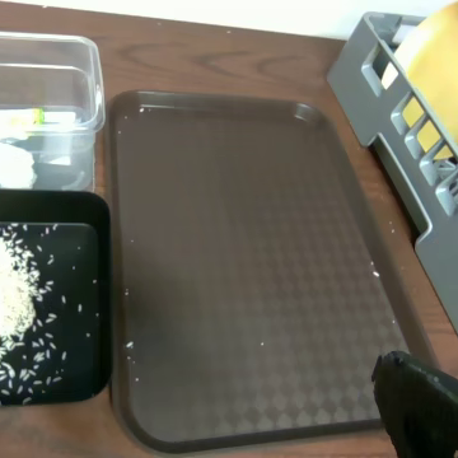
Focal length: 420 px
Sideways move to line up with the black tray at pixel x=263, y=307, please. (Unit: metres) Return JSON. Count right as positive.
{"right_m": 0.083}
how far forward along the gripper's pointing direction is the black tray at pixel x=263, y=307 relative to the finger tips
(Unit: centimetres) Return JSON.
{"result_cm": 25.2}
